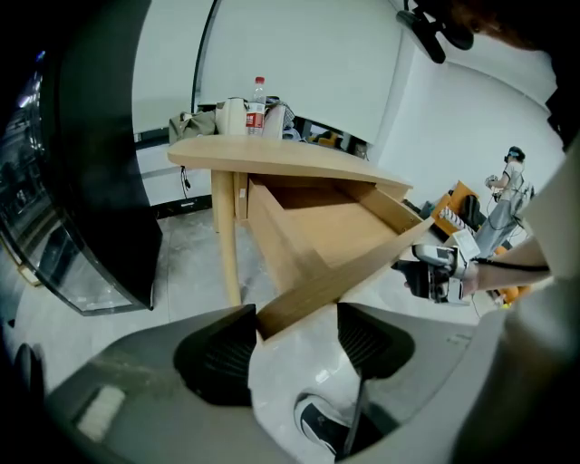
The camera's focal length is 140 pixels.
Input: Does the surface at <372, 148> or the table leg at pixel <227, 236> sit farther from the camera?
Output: The surface at <372, 148>
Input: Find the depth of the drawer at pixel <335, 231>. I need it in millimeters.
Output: Approx. 265 mm
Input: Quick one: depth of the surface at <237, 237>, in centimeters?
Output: Approx. 64 cm
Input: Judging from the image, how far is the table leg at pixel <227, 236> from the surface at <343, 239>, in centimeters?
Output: Approx. 23 cm
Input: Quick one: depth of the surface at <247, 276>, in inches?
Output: Approx. 20 in
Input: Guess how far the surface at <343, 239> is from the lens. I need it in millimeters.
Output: Approx. 251 mm
